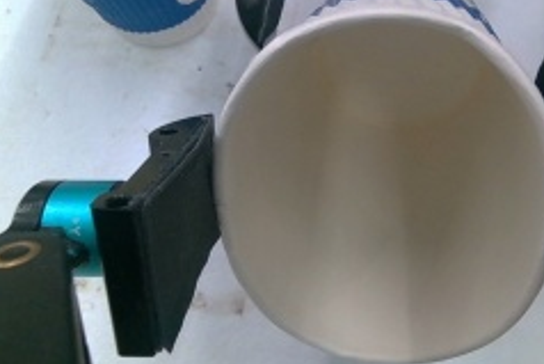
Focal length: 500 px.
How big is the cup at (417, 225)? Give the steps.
Physical span ≈ 6.6 cm
Edge pixels: (280, 36), (496, 335)
Apparent span = √((496 − 280)² + (335 − 36)²) = 369 px
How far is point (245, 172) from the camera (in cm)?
9.8
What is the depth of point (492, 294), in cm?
9.4
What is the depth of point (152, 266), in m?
0.072
